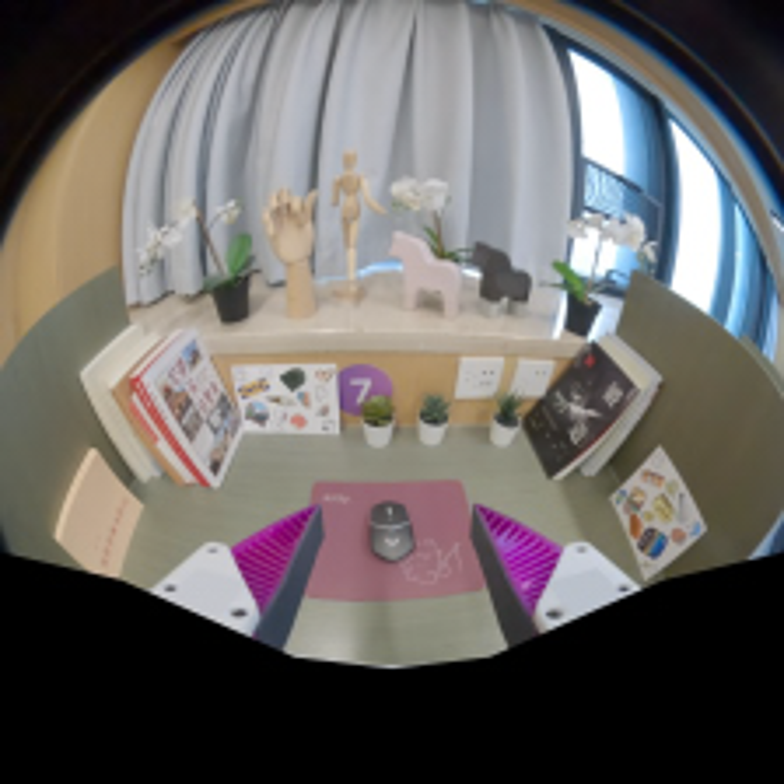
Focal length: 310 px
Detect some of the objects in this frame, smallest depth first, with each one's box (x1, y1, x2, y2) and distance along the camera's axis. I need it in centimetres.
pink mouse pad: [304, 480, 486, 602], 38.2 cm
black computer mouse: [371, 500, 416, 560], 39.6 cm
book: [581, 332, 662, 476], 40.0 cm
wooden hand model: [262, 189, 318, 318], 45.7 cm
book: [522, 343, 640, 480], 48.8 cm
white potted orchid: [140, 200, 252, 322], 49.7 cm
wooden mannequin figure: [332, 150, 385, 301], 49.8 cm
white potted orchid: [392, 175, 469, 262], 52.1 cm
white potted orchid: [553, 214, 658, 336], 53.8 cm
pink horse figurine: [388, 231, 462, 318], 54.1 cm
black horse figurine: [472, 242, 532, 304], 55.4 cm
small potted succulent: [360, 396, 396, 448], 55.8 cm
sticker sheet: [231, 364, 340, 434], 56.8 cm
white wall socket: [455, 357, 504, 399], 57.4 cm
purple round sign: [340, 364, 392, 416], 57.5 cm
white wall socket: [511, 360, 553, 399], 58.1 cm
small potted succulent: [416, 396, 452, 444], 59.2 cm
small potted succulent: [490, 392, 525, 448], 59.9 cm

